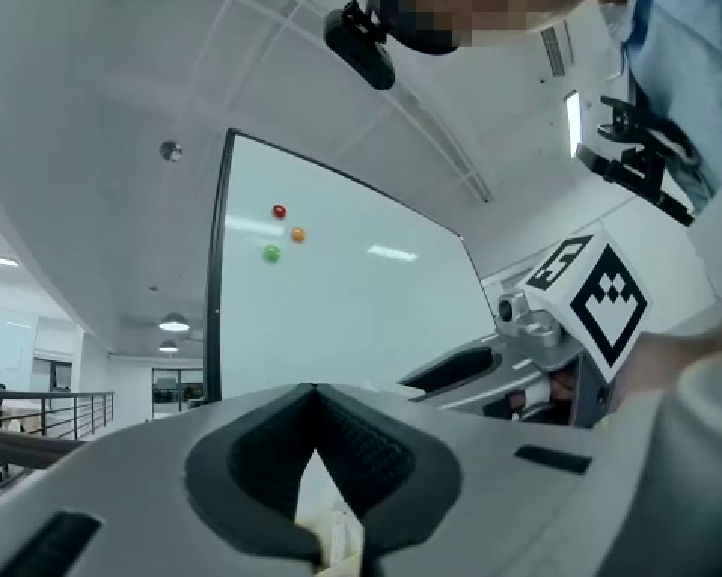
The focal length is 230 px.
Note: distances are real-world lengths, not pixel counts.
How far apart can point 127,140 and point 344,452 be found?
9.926 feet

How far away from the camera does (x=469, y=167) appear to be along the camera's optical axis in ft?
9.879

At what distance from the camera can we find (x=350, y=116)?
6.805 ft

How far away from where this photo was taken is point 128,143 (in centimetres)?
130.2

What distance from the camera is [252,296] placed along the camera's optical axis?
0.311 meters

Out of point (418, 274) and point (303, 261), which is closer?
point (303, 261)

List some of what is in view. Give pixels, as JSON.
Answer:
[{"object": "whiteboard box", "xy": [336, 529]}]

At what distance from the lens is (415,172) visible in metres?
3.038

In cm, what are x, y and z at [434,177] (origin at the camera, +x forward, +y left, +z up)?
(319.4, -114.7, 163.7)

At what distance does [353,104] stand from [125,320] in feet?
18.460

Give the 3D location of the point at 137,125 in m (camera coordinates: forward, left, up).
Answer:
(1.223, 2.085, 1.608)

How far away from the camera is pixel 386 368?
45.0 cm

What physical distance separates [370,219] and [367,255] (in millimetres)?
147

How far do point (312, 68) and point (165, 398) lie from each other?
6.430 meters

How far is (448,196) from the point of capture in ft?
12.014

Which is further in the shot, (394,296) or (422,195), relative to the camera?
(422,195)

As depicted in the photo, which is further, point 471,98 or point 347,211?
point 471,98

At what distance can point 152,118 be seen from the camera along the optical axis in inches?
49.45
